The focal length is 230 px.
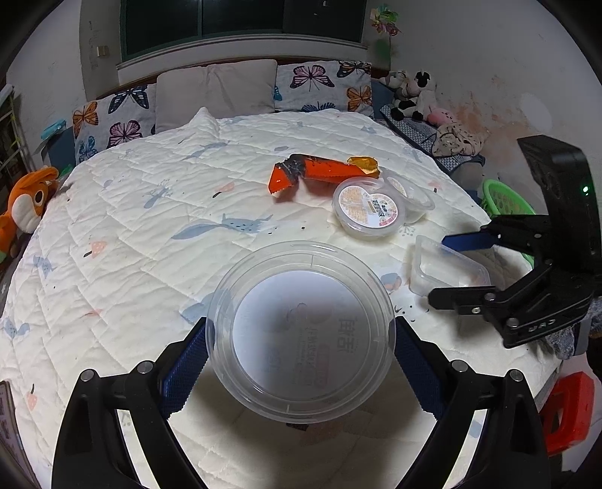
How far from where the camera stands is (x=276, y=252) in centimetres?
13.1

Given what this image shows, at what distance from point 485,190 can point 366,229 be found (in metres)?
0.325

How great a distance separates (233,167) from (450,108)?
134.2 cm

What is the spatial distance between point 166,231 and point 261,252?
14.8 cm

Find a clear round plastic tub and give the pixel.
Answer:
[301, 331]

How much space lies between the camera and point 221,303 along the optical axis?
0.118 metres

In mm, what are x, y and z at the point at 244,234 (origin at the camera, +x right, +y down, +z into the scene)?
(-53, -20, 215)

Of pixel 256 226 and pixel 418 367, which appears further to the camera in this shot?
pixel 256 226

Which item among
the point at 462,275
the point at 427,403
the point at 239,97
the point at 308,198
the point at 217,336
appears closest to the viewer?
the point at 427,403

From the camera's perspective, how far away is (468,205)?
0.931 feet

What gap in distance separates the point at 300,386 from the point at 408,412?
89mm

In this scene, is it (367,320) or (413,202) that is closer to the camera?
(367,320)

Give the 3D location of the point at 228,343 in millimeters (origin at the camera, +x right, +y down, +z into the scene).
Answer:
(-37, 45, 110)

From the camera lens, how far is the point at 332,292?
0.411 ft

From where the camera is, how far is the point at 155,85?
70.2 centimetres

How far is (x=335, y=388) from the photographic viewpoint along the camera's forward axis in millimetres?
100

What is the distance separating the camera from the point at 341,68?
2.890 ft

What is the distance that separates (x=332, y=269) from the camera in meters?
0.129
